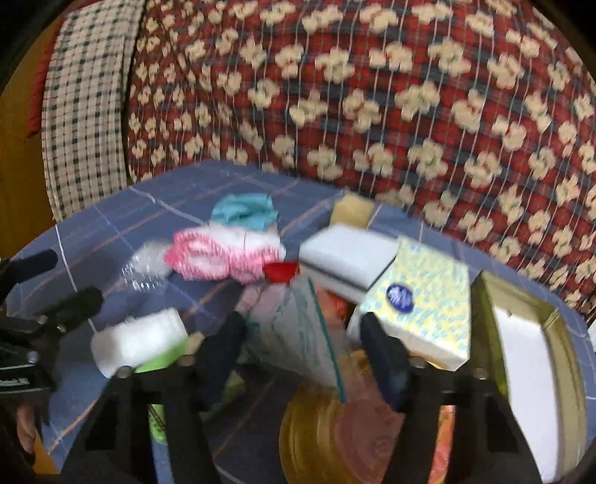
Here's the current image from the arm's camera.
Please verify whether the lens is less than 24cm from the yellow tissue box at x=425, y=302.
Yep
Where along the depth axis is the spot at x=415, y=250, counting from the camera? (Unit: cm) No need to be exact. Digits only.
21
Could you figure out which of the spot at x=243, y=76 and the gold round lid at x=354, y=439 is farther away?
spot at x=243, y=76
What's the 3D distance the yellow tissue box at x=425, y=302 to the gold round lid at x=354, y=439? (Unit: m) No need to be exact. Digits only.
0.11
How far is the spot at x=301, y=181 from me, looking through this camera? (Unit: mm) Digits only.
464
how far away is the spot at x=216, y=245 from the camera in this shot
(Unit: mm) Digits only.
186
